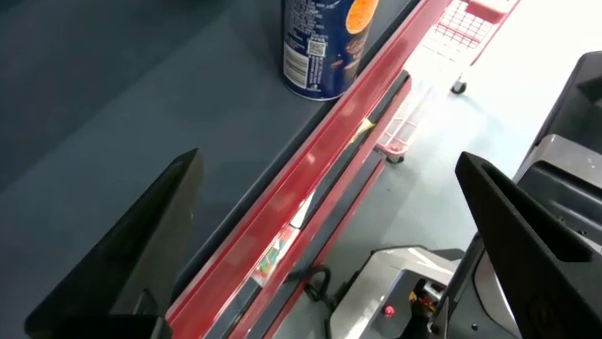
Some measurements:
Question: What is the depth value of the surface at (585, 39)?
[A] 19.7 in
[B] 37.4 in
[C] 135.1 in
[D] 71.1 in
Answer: [D] 71.1 in

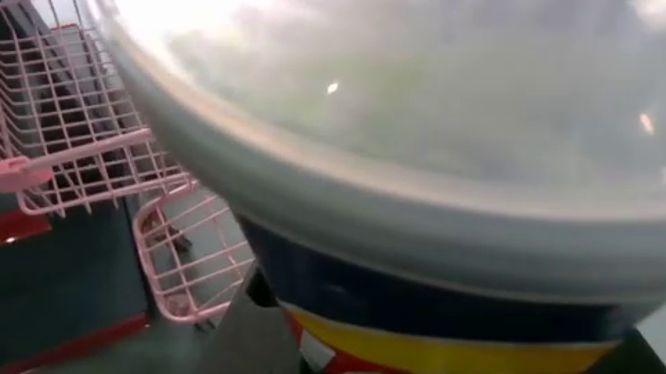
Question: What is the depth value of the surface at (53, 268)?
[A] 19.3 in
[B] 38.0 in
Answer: [B] 38.0 in

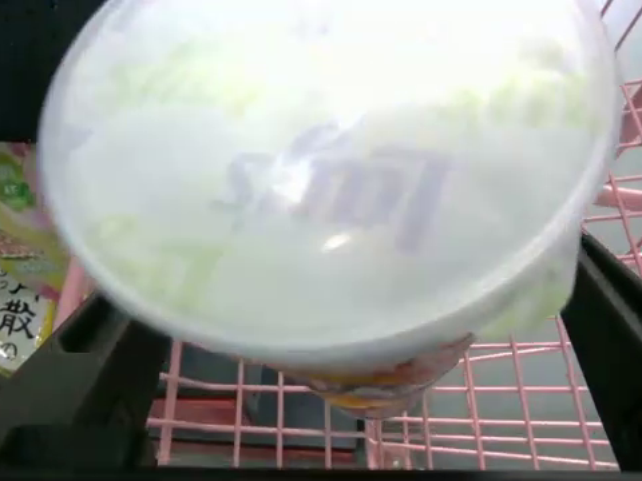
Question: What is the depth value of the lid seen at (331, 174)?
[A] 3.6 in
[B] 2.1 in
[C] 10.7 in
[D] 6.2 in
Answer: [B] 2.1 in

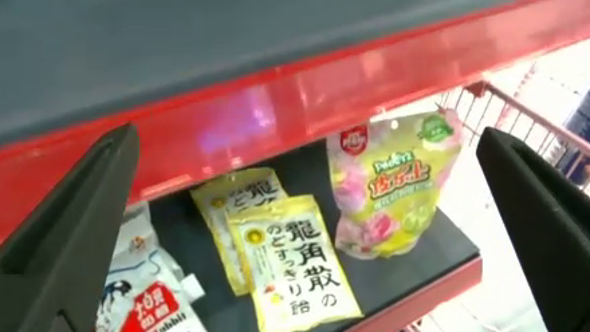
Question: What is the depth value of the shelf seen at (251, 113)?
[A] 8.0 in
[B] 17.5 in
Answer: [A] 8.0 in

